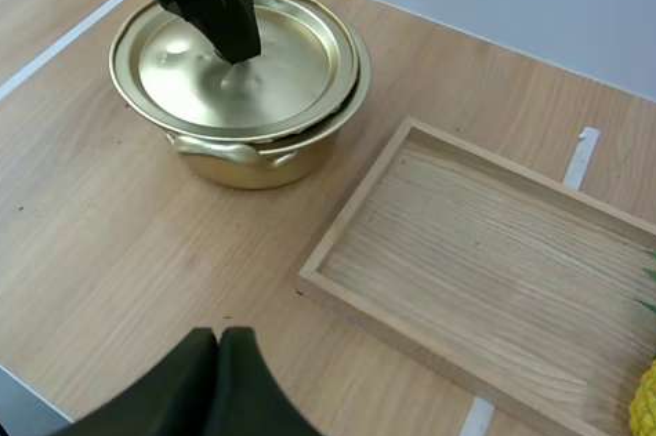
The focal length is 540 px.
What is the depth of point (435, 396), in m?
0.318
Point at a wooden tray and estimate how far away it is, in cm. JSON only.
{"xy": [493, 272], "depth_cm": 35.3}
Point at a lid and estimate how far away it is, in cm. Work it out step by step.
Location: (169, 72)
Opposite edges: (119, 89), (352, 44)
Size in pixels = sqrt((352 - 119)^2 + (89 - 44)^2) = 237 px
Actual size: about 16.6 cm
Distance from the camera = focal length * actual size / size in pixels = 540 * 16.6 / 237 = 37.8 cm
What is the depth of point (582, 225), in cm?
37.2
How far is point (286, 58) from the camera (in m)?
0.369
